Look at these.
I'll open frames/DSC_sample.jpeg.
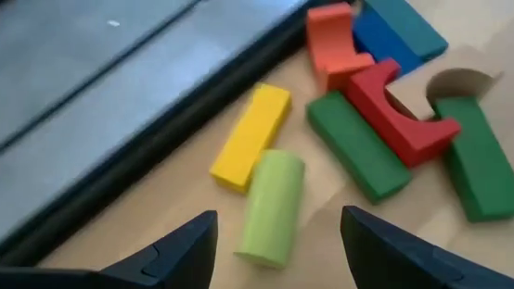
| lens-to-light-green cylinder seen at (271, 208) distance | 16.0 centimeters. |
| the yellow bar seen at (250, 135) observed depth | 19.4 centimeters. |
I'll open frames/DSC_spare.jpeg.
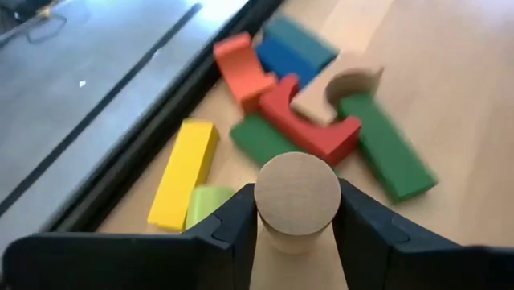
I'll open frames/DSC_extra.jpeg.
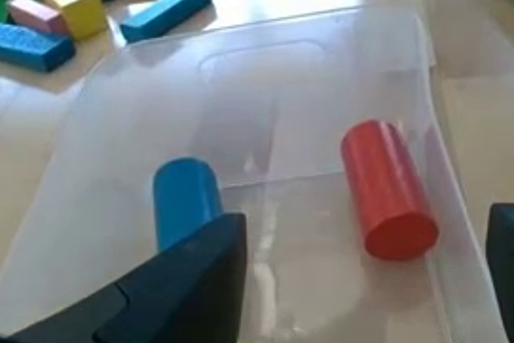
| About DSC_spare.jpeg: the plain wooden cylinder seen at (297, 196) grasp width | 2.8 centimeters. |
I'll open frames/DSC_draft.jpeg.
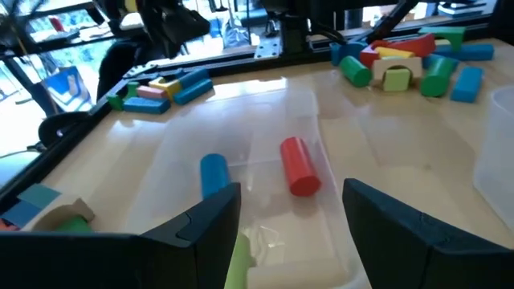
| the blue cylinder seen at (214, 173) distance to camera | 25.5 centimeters. |
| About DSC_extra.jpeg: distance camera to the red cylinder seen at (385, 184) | 24.6 centimeters. |
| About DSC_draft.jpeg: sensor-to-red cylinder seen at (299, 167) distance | 24.2 centimeters. |
